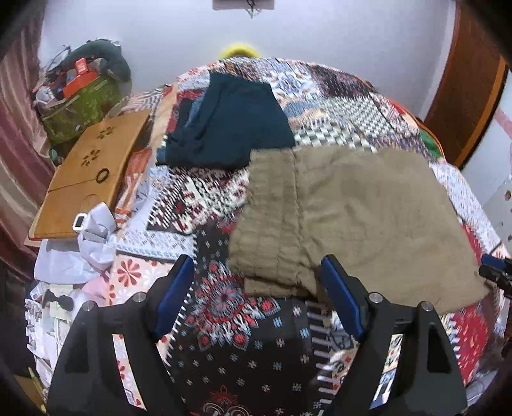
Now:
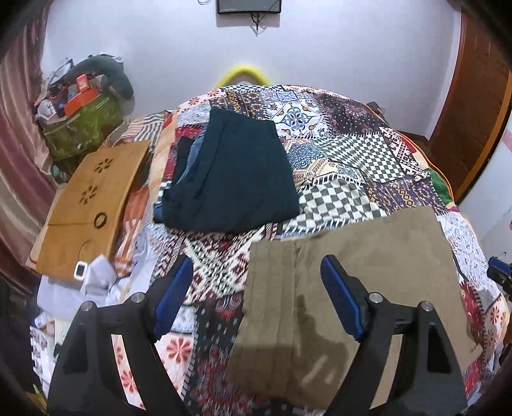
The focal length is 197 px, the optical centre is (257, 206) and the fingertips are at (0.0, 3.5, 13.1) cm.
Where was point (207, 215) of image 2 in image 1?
[208, 153]
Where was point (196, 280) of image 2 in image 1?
[197, 210]
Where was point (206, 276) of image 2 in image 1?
[207, 205]
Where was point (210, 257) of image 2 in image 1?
[211, 192]
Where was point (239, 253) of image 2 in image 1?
[239, 181]
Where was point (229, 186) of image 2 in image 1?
[229, 129]
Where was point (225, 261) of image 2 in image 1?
[226, 189]
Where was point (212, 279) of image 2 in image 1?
[212, 206]
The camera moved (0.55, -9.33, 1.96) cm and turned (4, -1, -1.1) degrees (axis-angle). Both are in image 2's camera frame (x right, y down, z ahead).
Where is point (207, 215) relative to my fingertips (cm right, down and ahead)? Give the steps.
Same point in image 1: (208, 153)
Lens distortion: too large to triangulate
Depth by eye: about 34.0 cm
Right of the camera: about -8.7 cm
Down from the camera: about 1.7 cm
From the fingertips = (right, down, depth) - fingertips = (-8.7, 1.7, 34.0) - (0.0, 3.5, 13.1) = (-8.7, -1.8, 20.9) cm
Between the fingers? no
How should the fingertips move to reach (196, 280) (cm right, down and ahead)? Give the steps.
Same point in image 1: (197, 210)
Lens distortion: too large to triangulate
Depth by eye: about 29.3 cm
Right of the camera: about -9.9 cm
Down from the camera: about 12.1 cm
From the fingertips = (right, down, depth) - fingertips = (-9.9, 12.1, 29.3) - (0.0, 3.5, 13.1) = (-9.9, 8.6, 16.2) cm
Between the fingers? no
